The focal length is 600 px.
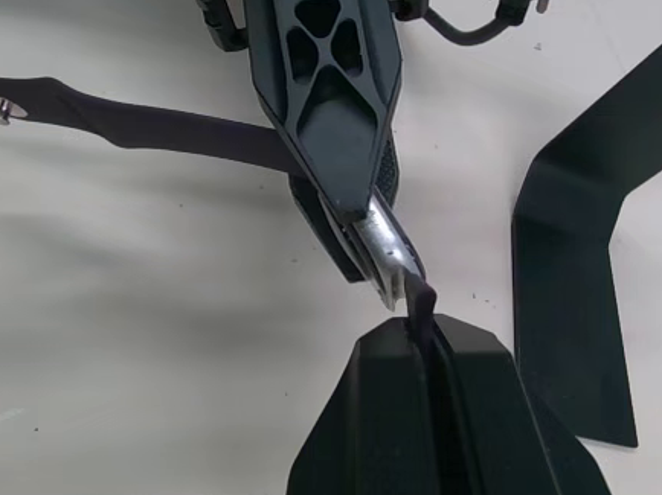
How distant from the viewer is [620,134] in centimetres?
25.8

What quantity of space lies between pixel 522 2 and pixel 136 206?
145mm

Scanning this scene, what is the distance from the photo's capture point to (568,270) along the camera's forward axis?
0.272 meters

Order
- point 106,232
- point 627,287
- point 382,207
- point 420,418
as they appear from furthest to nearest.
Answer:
point 627,287 → point 106,232 → point 382,207 → point 420,418

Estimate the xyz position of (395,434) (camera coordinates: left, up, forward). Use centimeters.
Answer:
(-0.7, -2.0, 6.4)

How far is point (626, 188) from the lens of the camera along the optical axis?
11.29 inches

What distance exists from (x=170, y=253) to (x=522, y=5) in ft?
0.463

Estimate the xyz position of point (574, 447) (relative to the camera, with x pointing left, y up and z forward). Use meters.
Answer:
(-0.027, -0.023, 0.066)

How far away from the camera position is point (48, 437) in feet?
0.560

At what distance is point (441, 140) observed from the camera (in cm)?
29.0

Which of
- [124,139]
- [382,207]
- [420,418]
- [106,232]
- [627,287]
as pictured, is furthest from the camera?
[627,287]

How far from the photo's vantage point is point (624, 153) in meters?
0.266

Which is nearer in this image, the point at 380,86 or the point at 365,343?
the point at 365,343

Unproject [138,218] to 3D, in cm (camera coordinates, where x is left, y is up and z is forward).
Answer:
(6.6, 1.0, 21.0)

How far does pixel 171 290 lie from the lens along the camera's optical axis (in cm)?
20.2

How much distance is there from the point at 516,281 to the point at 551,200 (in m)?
0.049

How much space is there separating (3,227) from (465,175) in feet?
0.632

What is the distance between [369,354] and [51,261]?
150 millimetres

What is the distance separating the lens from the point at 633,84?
0.773ft

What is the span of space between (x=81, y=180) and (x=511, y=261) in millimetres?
179

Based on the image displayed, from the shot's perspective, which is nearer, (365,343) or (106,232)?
(365,343)

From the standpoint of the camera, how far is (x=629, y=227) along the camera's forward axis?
0.312m
